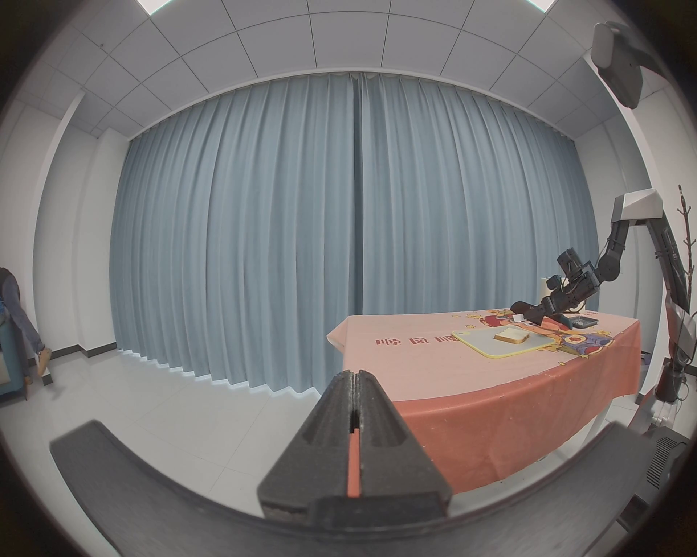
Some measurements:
Tell me the distance from the camera to the spot at (453, 287).
1.29 meters.
From the camera, how far is the spot at (248, 318)?
1.30 meters.
Report the depth value at the spot at (260, 366).
1.36 meters.
Answer this for the image: the spot at (436, 382) closer to the camera than the spot at (278, 296)?
Yes.
Guess how far the spot at (284, 265) is from the lens.
1.32 meters.
